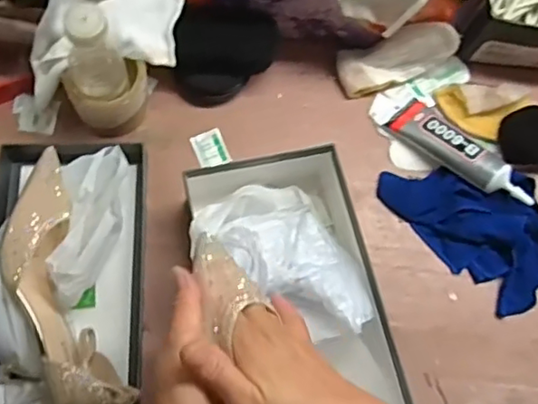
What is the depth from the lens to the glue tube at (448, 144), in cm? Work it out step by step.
Opposite edges: (394, 112), (535, 203)
True size parallel to the image plane ≈ 18.8 cm
Apparent size = √((535 - 394)² + (203 - 112)²) = 168 px
Focal length ≈ 610 px
Depth = focal length × true size / apparent size = 610 × 18.8 / 168 = 68.3 cm
